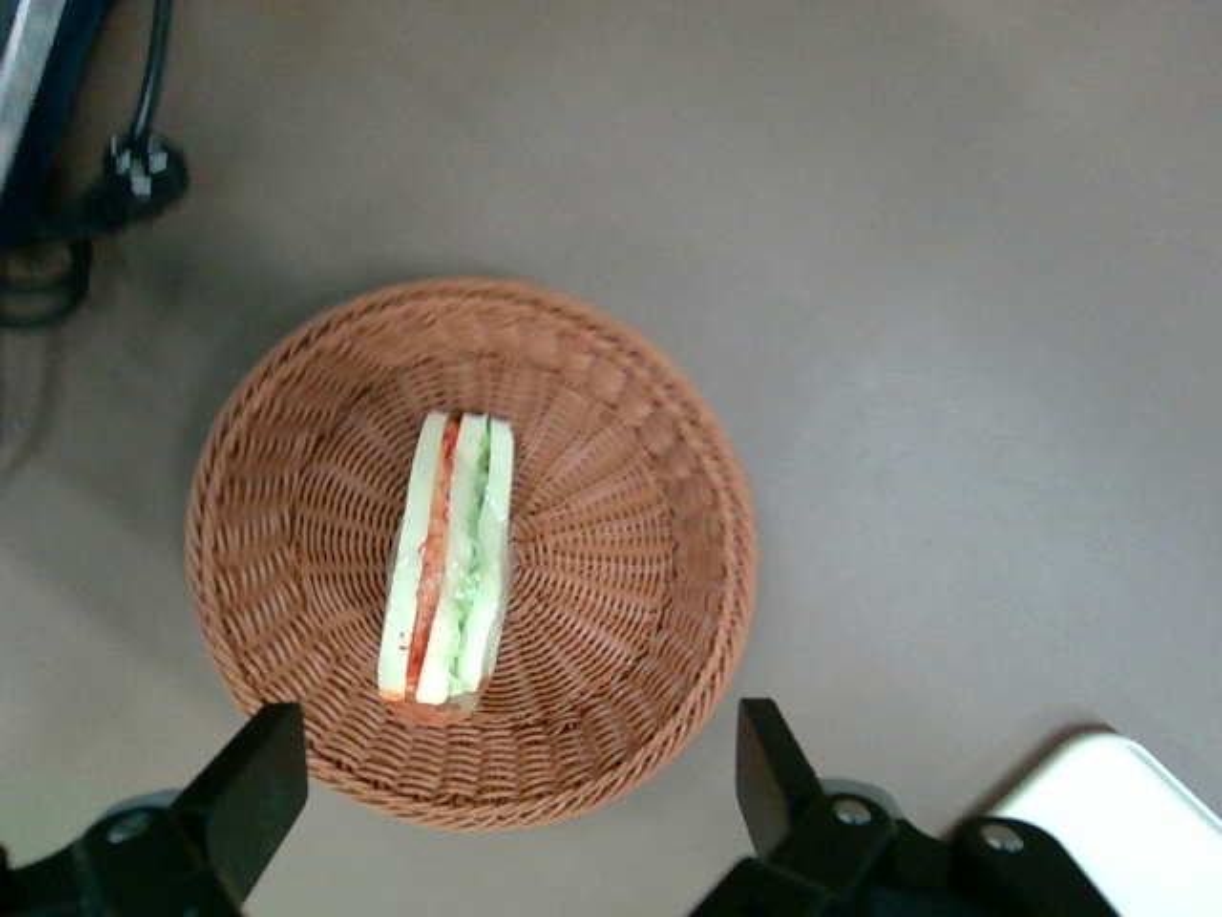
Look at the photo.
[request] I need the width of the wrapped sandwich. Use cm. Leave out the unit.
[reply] 5
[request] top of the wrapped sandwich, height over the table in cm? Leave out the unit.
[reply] 13
